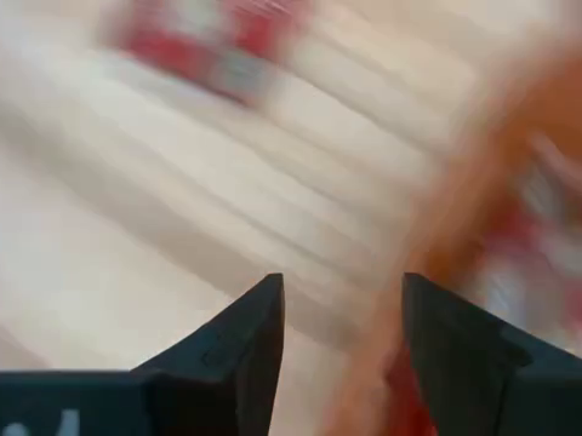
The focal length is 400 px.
Q1. Which way should the end effector shift to line up with the red popcorn packet near (209, 40), left or right?
A1. left

Q2. What's the depth of the red popcorn packet near (209, 40) in this frame (millimetres)? Digits only.
A2. 264

